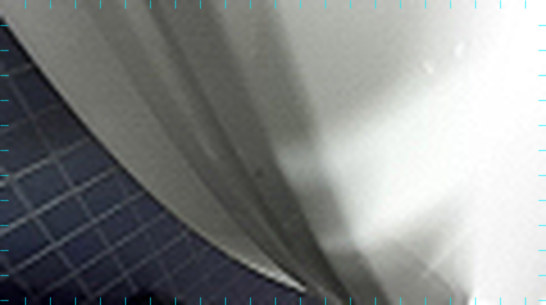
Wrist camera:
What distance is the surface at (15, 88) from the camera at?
Roughly 44.4 centimetres.
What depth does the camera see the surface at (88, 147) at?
Depth: 51.1 centimetres.
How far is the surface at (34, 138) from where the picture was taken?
Close to 46.7 centimetres.
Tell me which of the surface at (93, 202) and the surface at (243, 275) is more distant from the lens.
Probably the surface at (243, 275).
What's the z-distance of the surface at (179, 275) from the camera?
Approximately 65.5 centimetres.
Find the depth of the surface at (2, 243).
I'd say 47.0 centimetres.
